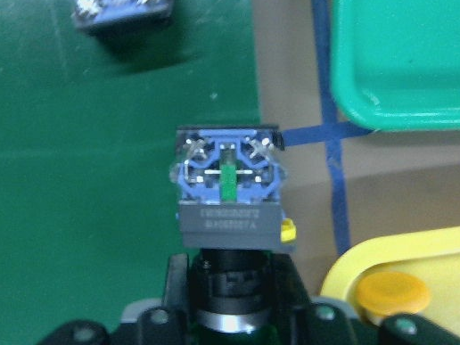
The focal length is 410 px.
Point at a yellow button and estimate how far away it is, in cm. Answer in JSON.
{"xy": [386, 293], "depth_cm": 22.7}
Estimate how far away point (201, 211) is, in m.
0.12
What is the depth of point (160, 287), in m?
0.17
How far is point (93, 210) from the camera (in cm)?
16.7
